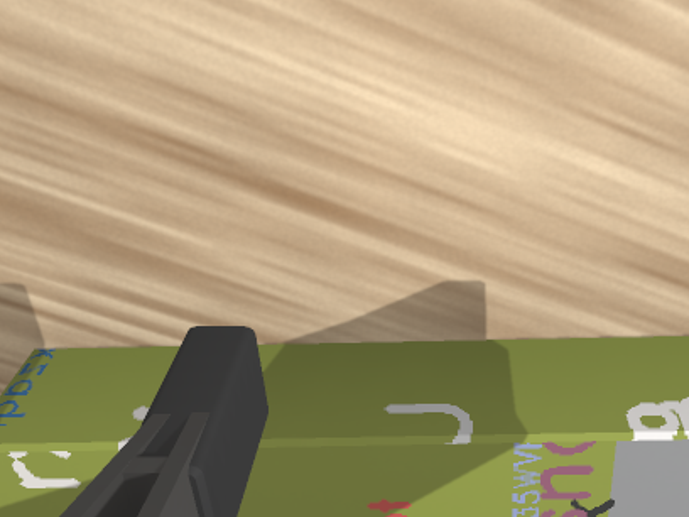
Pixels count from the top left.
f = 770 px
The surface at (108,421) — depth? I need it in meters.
0.118 m
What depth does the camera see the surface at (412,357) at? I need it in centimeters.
12.2 cm
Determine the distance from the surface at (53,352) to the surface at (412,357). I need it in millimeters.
58 mm
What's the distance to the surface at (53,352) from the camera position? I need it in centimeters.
13.3 cm
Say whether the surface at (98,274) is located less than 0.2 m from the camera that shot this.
yep
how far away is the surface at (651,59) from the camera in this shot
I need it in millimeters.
97 mm
